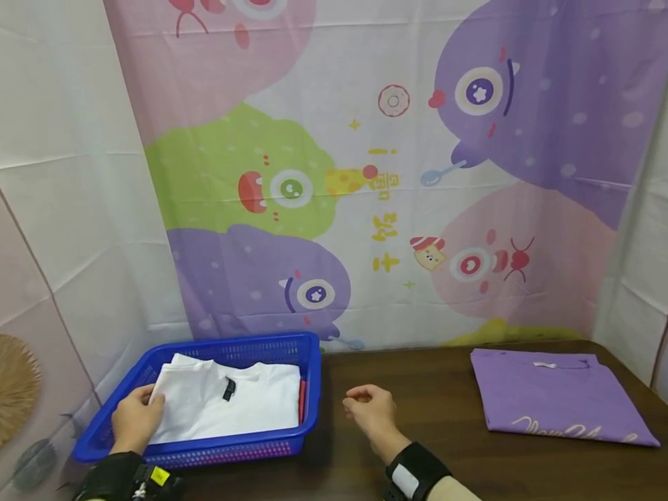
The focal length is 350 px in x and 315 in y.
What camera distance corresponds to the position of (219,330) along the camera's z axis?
82.2cm

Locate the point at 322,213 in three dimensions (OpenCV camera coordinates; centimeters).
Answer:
(-2.3, -8.2, 69.8)

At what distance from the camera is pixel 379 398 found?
49.3 cm

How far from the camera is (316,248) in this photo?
28.89 inches

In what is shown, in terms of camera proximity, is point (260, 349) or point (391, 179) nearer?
point (391, 179)

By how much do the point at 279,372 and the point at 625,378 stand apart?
0.68 meters

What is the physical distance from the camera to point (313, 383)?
2.003 ft

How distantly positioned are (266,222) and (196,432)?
1.378 ft

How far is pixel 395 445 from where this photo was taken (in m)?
0.42

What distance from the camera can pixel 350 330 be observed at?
2.688 feet

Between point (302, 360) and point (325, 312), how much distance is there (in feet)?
0.42

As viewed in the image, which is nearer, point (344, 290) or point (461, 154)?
point (461, 154)

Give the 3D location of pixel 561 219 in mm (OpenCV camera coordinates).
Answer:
(480, -72, 702)

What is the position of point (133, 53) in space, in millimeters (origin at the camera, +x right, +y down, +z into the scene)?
(-325, -355, 600)

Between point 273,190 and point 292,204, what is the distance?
0.05 m

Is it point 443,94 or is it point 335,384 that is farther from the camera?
point 335,384

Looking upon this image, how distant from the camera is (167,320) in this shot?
0.77 metres

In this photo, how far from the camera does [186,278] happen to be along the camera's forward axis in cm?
78.7

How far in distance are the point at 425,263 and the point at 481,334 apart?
0.868 ft

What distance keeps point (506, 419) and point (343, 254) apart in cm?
44.9

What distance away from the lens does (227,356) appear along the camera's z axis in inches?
30.77
